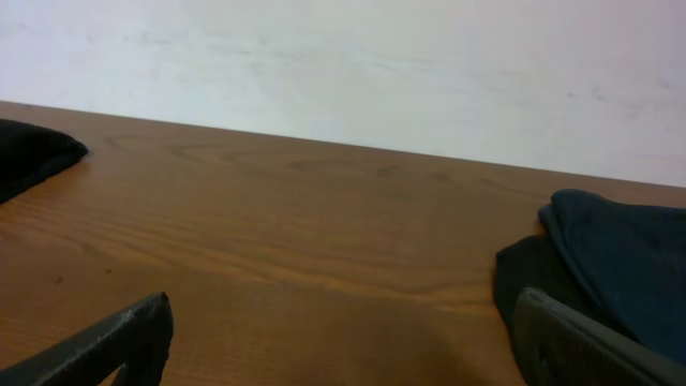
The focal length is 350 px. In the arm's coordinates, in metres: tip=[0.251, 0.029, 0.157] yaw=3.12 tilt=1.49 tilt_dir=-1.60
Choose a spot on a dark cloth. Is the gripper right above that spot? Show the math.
Dark cloth: pixel (620, 240)
Where the gripper would land: below the picture
Error right in the picture: about 0.289 m
Error up in the picture: about 0.216 m
Picture right, in the arm's axes = (cos(yaw), sin(yaw)) = (cos(3.12), sin(3.12)) = (-1.000, 0.022)
Picture up, in the arm's axes = (-sin(yaw), cos(yaw)) = (-0.022, -1.000)
Move = error right * picture right + error up * picture up = 0.289 * (-1.000, 0.022) + 0.216 * (-0.022, -1.000) = (-0.294, -0.210) m
Goal = tip + move = (0.251, 0.029) + (-0.294, -0.210) = (-0.043, -0.181) m
Distance to move = sqrt((-0.294)^2 + (-0.210)^2) = 0.361 m
Lined up (within 0.02 m)? 0.361 >= 0.02, so no
